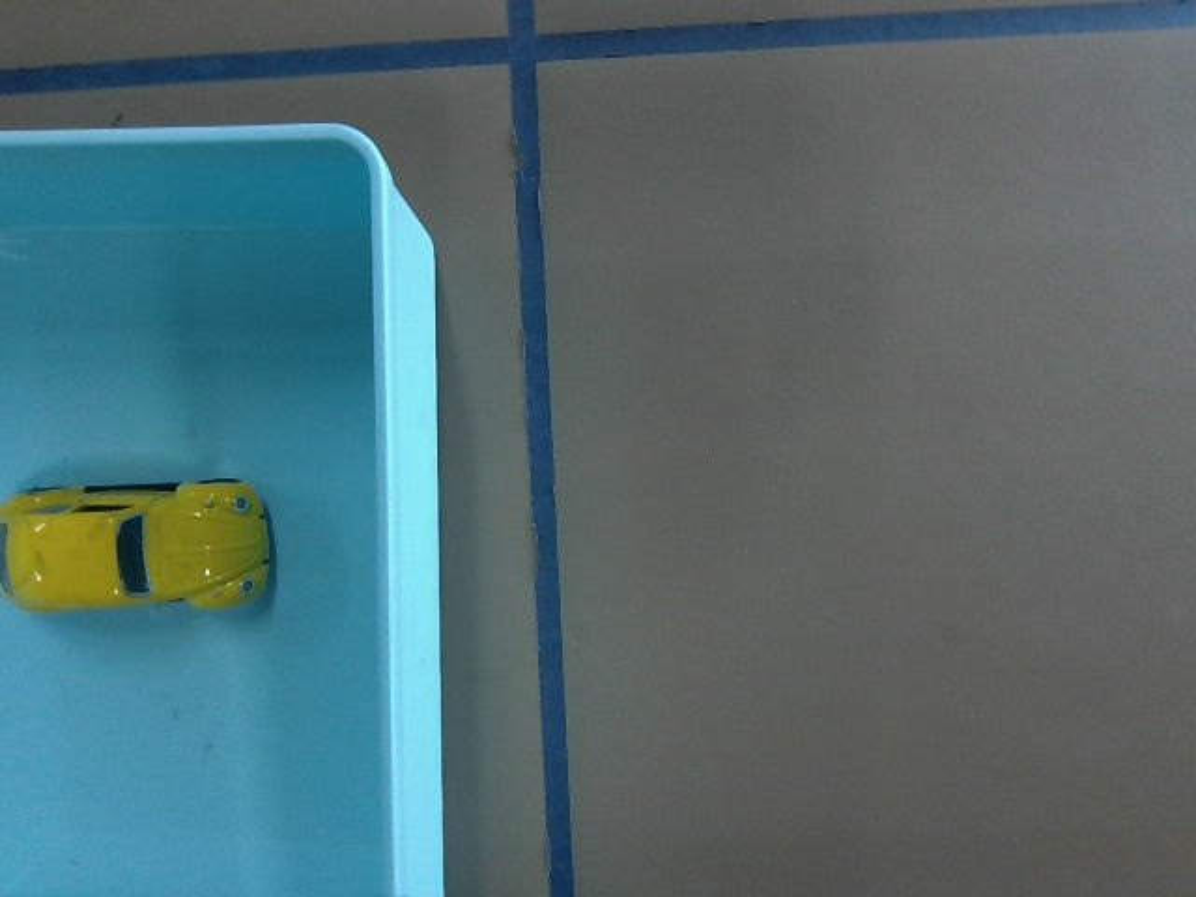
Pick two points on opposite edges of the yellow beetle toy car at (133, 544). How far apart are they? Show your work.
Physical size ≈ 4.8 cm
Edge pixels: (133, 485), (135, 605)
Apparent size = √((135 − 133)² + (605 − 485)²) = 120 px
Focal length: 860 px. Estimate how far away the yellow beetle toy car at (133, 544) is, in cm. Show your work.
Distance = focal length × physical size / apparent size = 860 × 4.8 / 120 = 34.4 cm
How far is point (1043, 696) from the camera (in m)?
0.349
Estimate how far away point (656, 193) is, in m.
0.339
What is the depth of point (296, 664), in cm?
35.4
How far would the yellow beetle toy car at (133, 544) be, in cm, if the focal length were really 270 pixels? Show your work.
Distance = focal length × physical size / apparent size = 270 × 4.8 / 120 = 10.8 cm
